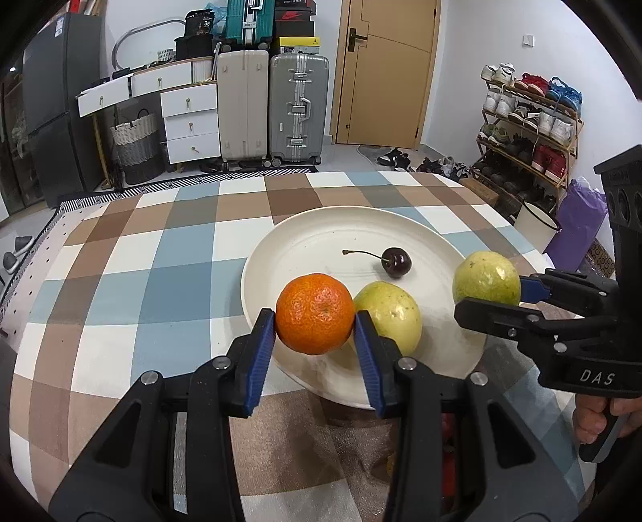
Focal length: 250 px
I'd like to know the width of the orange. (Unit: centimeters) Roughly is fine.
Probably around 4 cm.
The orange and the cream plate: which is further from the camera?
The cream plate, by depth.
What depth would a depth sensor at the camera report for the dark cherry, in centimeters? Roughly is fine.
Approximately 20 cm.
